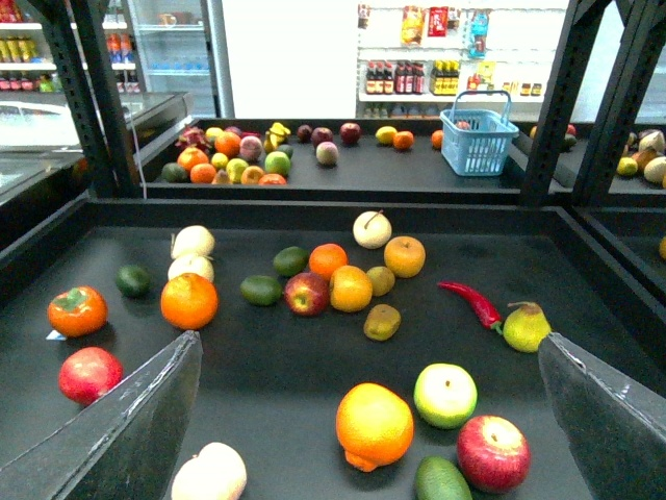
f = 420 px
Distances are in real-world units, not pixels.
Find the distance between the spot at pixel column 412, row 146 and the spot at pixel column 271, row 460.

62.3 inches

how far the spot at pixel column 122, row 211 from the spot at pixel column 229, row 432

28.5 inches

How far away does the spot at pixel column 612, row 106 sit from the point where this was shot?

38.8 inches

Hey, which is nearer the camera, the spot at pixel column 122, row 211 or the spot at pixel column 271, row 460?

The spot at pixel column 271, row 460

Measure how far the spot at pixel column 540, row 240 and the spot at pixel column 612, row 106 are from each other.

14.0 inches

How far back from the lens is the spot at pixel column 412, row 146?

73.0 inches

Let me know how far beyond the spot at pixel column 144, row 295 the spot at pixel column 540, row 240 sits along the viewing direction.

8.4 inches

